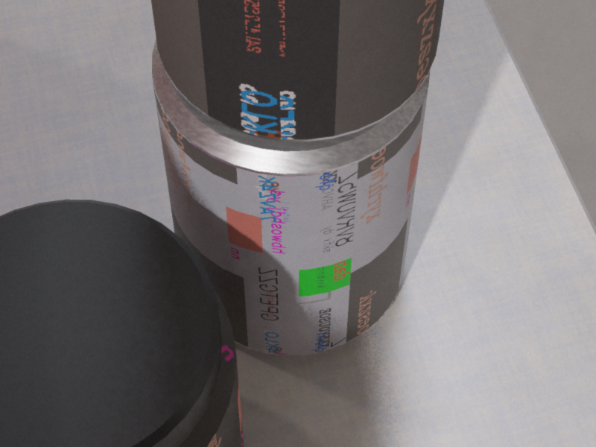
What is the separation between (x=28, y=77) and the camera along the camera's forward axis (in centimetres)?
49.1

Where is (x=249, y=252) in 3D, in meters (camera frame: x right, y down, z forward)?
(-0.013, 0.008, 0.377)

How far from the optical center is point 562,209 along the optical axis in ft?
1.513

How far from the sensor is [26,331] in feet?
1.078

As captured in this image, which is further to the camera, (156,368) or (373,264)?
(373,264)

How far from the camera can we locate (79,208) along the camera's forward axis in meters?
0.347

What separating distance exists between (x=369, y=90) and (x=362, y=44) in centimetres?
1.9

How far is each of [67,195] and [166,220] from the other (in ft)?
0.118

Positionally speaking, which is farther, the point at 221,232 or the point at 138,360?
the point at 221,232

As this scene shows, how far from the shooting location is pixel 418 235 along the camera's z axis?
0.456 metres

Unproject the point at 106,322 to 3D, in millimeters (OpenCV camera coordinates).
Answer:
(-46, 24, 330)

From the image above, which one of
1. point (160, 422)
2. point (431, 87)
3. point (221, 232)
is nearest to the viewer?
point (160, 422)

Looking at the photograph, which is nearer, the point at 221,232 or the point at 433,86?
the point at 221,232

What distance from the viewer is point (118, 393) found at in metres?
0.320

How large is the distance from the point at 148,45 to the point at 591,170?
110.2 centimetres

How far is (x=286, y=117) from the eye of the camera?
1.075 feet

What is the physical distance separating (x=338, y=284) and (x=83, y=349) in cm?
9.4

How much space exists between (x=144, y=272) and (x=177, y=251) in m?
0.010

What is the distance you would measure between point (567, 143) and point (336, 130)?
125.5 cm

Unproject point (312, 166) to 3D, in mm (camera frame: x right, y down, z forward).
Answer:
(4, -14, 341)

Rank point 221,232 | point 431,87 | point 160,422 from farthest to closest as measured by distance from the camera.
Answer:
point 431,87, point 221,232, point 160,422

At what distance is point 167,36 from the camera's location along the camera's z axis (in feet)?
1.081

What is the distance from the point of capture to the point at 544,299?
0.443 m
